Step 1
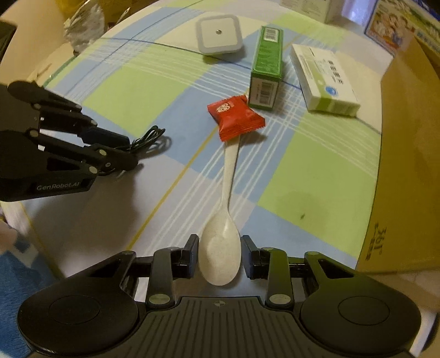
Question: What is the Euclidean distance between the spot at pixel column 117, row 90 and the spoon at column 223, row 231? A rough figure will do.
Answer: 10 inches

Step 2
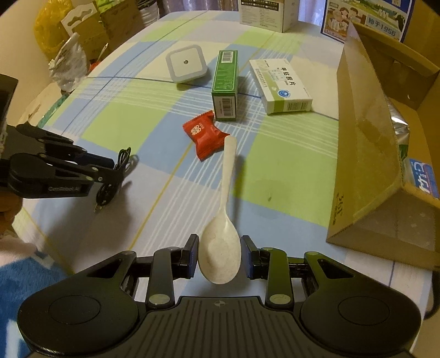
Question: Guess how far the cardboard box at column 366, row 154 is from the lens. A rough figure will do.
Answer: 5 inches

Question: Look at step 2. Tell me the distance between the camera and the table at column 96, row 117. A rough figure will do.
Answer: 13 inches

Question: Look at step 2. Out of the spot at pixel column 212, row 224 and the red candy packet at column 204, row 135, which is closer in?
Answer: the spot at pixel column 212, row 224

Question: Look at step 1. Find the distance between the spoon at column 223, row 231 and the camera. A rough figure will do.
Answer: 6 inches

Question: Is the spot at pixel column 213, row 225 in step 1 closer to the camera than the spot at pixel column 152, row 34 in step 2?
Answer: yes

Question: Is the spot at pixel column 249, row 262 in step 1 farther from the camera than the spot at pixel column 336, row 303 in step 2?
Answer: yes

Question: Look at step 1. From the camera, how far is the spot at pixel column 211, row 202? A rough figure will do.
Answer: 7 inches

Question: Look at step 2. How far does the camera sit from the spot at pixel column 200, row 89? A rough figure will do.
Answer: 13 inches

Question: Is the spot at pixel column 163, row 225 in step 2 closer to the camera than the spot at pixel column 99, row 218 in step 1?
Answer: no

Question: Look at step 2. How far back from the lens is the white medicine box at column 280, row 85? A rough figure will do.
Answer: 11 inches

